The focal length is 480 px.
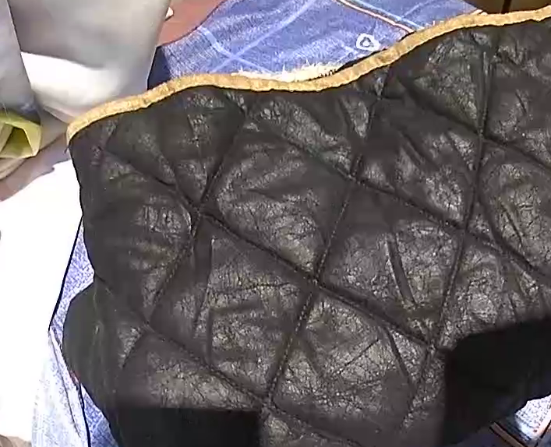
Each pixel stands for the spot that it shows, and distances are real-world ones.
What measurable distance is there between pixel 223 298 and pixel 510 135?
7.98 inches

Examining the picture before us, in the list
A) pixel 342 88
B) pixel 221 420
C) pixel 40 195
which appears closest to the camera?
pixel 221 420

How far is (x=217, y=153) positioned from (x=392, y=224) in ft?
0.338

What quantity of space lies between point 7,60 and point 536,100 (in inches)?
13.85

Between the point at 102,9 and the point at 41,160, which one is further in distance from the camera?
the point at 41,160

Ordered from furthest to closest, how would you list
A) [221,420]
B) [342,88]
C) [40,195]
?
[40,195], [342,88], [221,420]

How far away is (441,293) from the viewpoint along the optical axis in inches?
9.58

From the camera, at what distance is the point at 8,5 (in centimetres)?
25.4

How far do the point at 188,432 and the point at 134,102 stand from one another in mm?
185

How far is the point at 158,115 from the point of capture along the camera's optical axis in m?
0.264

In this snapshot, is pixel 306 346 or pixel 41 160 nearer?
pixel 306 346

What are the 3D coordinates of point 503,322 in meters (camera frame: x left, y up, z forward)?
(-0.126, -0.051, 0.240)

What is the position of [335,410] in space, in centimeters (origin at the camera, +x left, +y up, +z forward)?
(-3.0, -9.2, 22.3)

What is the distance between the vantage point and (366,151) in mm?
278

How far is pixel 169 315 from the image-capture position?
23.5cm

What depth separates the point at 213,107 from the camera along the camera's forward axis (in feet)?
0.896

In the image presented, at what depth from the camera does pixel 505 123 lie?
0.279 m

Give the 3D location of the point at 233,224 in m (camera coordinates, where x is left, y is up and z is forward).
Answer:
(0.022, 0.000, 0.251)

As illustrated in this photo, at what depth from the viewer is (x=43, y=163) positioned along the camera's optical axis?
0.428 metres

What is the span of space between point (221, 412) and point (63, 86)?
0.902 feet

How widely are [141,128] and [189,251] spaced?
77mm

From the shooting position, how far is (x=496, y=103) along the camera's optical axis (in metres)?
0.284
